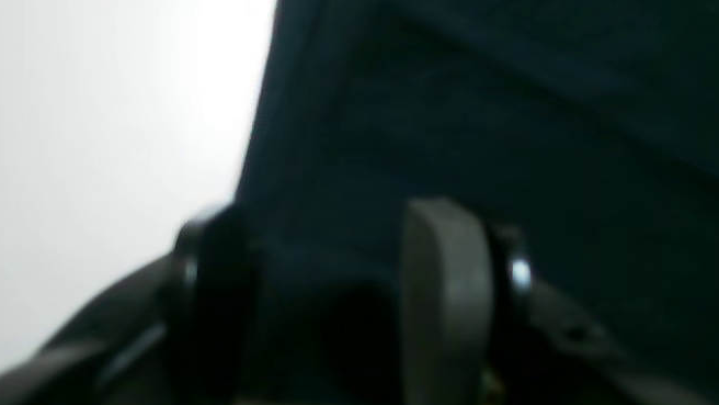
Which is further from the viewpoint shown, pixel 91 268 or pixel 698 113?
pixel 698 113

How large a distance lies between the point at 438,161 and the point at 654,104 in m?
0.10

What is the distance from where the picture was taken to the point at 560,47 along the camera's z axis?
24.1 centimetres

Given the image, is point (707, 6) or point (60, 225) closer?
point (60, 225)

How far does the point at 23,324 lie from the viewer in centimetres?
17.0

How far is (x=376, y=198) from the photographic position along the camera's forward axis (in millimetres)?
208

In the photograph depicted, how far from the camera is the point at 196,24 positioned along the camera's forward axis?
204 millimetres

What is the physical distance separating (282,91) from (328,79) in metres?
0.02

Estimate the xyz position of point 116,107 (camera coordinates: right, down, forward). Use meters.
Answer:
(-0.078, -0.030, 0.191)

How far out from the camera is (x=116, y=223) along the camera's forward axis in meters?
0.18

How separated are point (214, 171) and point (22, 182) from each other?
0.190 ft

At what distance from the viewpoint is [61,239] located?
0.586ft

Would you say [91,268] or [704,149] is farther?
[704,149]

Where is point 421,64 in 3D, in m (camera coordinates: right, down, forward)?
(0.022, -0.049, 0.223)

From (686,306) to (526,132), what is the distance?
91mm

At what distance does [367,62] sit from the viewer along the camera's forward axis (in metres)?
0.22

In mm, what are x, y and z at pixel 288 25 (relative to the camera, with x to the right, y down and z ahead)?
(-25, -59, 212)

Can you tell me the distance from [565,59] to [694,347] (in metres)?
0.12

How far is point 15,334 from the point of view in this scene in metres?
0.17

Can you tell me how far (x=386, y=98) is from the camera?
21.8cm

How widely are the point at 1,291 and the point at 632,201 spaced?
0.731ft
